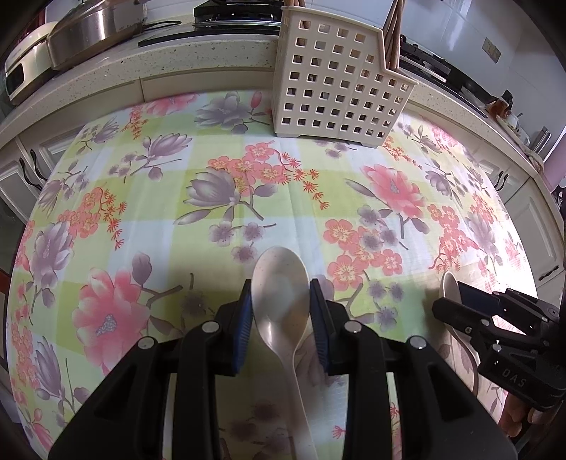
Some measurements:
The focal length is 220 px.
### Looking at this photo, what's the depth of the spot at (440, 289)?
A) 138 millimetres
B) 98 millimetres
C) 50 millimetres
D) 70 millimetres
A

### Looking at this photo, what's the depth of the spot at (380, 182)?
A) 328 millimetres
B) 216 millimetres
B

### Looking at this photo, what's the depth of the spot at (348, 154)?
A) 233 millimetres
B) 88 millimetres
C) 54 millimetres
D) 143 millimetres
A

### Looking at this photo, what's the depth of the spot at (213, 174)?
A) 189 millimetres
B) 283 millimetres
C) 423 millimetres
A

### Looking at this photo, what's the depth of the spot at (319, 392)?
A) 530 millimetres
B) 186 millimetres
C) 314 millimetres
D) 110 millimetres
D

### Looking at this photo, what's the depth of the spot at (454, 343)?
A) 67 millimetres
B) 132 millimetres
B

